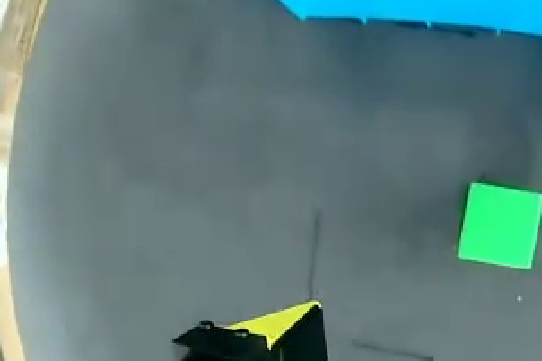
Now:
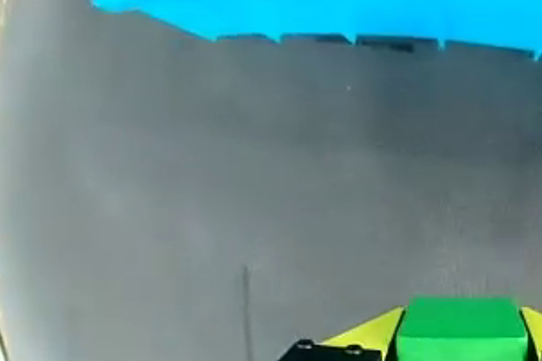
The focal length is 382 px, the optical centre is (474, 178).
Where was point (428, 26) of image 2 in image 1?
[489, 16]
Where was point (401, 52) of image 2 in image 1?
[464, 37]
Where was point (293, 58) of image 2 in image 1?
[374, 37]
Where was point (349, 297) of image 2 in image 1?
[413, 230]
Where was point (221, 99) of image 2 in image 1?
[305, 67]
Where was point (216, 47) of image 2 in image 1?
[303, 27]
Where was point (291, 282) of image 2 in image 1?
[361, 220]
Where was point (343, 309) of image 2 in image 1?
[407, 242]
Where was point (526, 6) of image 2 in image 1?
out of view
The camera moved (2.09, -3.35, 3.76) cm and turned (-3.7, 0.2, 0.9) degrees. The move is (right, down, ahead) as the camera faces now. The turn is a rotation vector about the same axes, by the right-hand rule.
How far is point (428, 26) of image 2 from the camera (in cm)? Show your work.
Same point in image 1: (489, 16)
Lens distortion: too large to triangulate
Estimated depth ≈ 11.7 cm
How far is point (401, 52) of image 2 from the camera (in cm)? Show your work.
Same point in image 1: (464, 37)
Lens distortion: too large to triangulate
Estimated depth ≈ 13.6 cm
